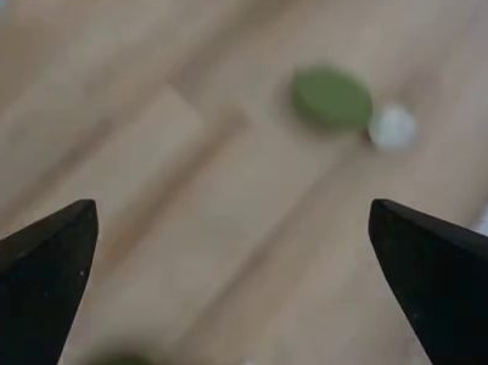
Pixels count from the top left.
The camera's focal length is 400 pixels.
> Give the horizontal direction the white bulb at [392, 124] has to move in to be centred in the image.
left
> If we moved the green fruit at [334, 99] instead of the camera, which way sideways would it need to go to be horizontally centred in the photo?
left
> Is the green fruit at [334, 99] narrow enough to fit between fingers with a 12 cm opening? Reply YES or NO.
YES.
